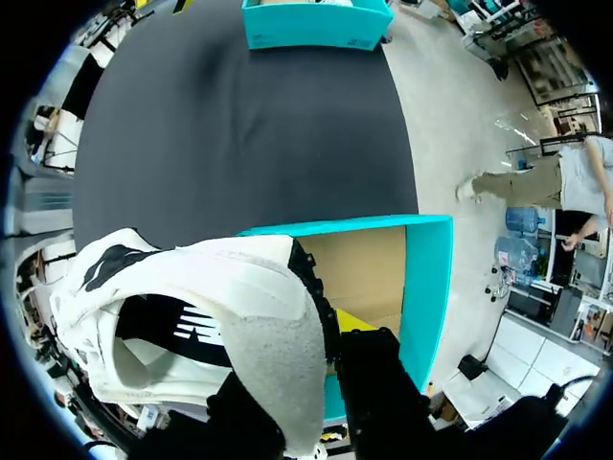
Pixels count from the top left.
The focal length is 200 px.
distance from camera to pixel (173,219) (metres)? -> 0.318
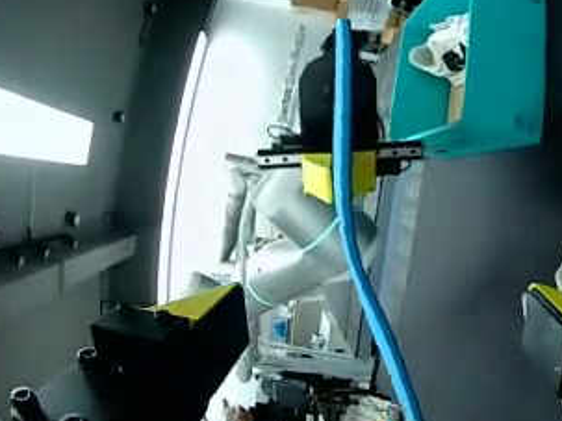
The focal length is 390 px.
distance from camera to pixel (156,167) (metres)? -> 4.913
